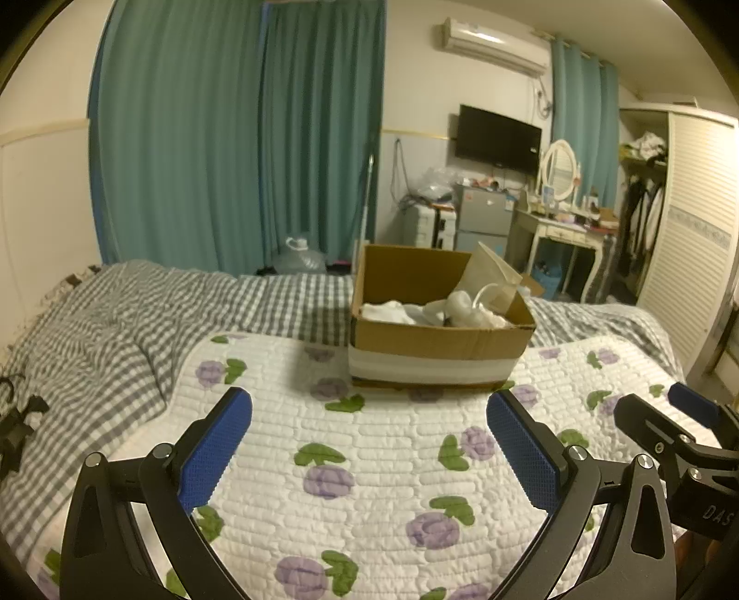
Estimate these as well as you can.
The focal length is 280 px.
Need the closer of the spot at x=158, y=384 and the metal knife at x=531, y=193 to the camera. no metal knife visible
